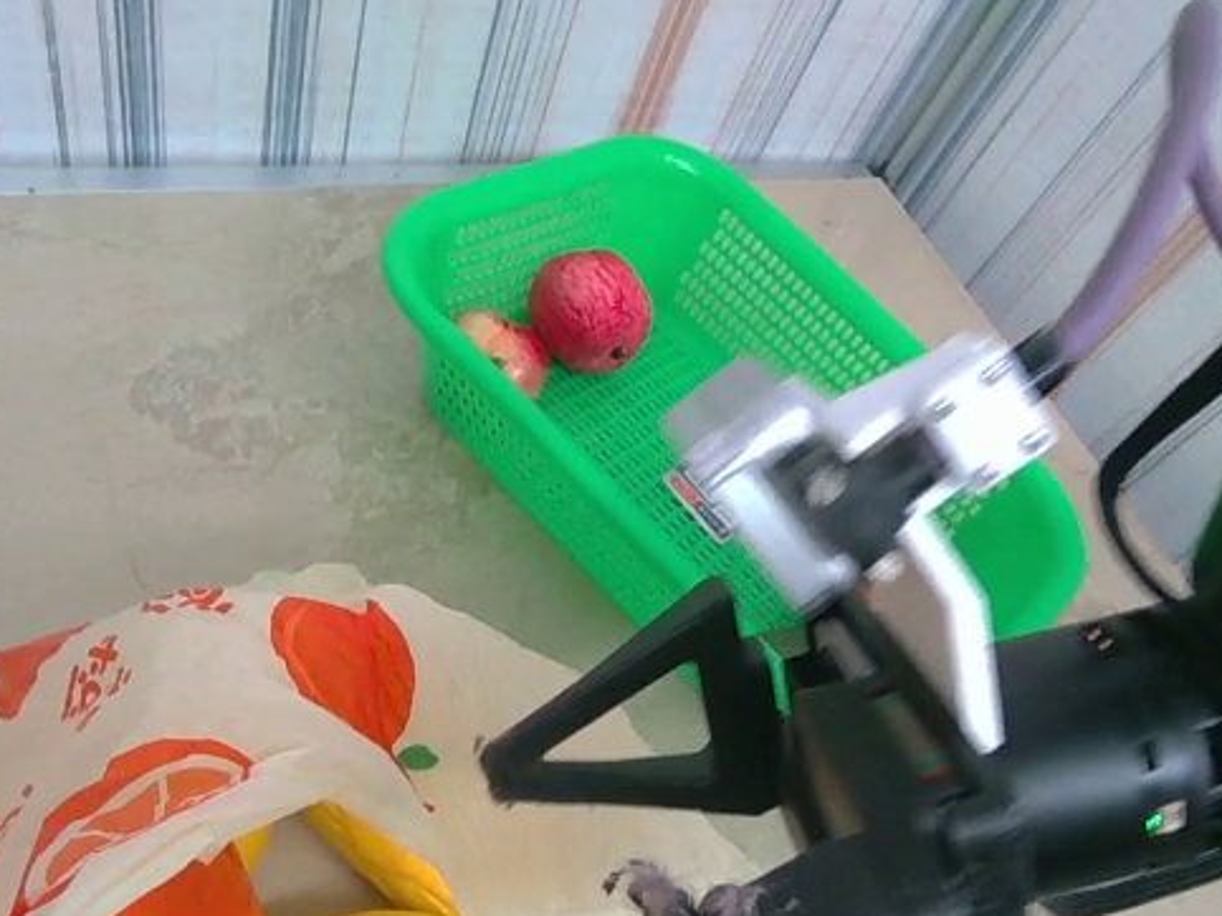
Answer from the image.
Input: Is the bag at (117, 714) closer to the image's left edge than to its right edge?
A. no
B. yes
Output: B. yes
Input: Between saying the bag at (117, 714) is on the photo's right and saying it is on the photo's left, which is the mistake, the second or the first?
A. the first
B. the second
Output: A. the first
